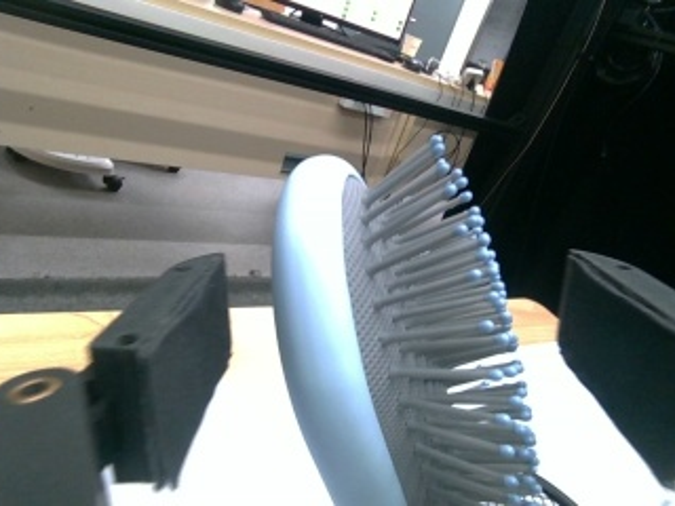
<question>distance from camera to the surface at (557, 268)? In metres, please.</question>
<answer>1.387 metres</answer>
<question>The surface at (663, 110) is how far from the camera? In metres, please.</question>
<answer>1.139 metres</answer>
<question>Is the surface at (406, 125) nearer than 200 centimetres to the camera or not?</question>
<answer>yes</answer>
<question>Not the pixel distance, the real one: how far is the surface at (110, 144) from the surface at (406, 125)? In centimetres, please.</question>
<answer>87.1 centimetres</answer>
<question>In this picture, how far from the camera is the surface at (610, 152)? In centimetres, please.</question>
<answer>126.2 centimetres</answer>
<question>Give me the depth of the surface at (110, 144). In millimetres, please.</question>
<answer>1190 millimetres</answer>
